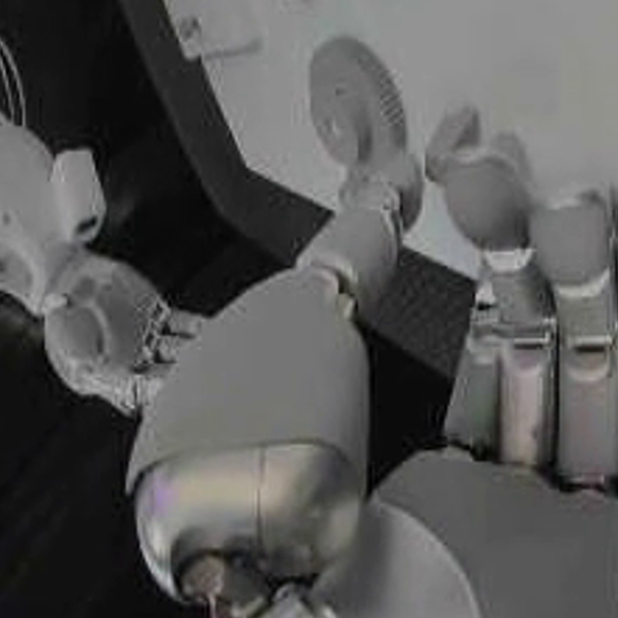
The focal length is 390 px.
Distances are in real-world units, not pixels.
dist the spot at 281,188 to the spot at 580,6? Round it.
32 cm
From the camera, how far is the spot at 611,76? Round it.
8 cm
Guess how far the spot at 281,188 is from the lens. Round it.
37 cm
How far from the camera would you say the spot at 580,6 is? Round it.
7 cm
